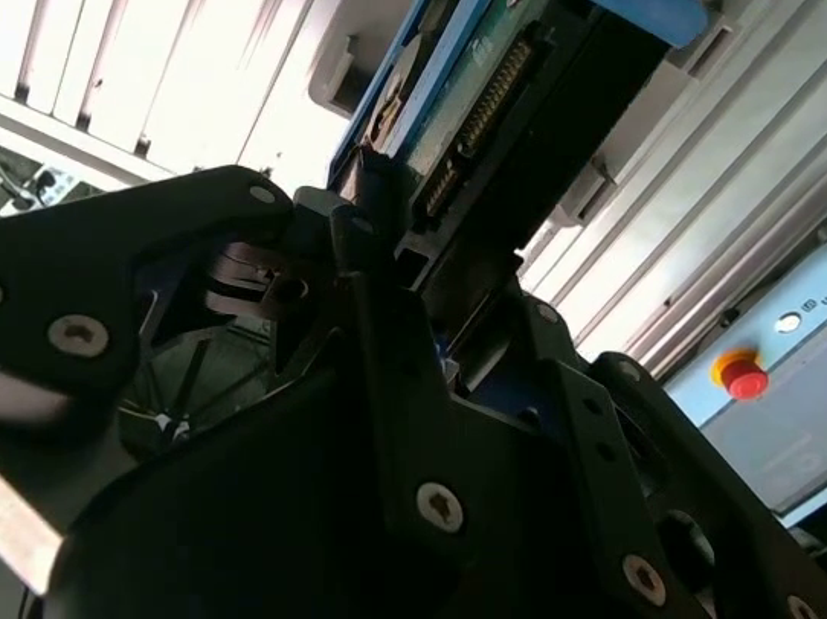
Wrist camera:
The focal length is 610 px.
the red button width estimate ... 3 cm
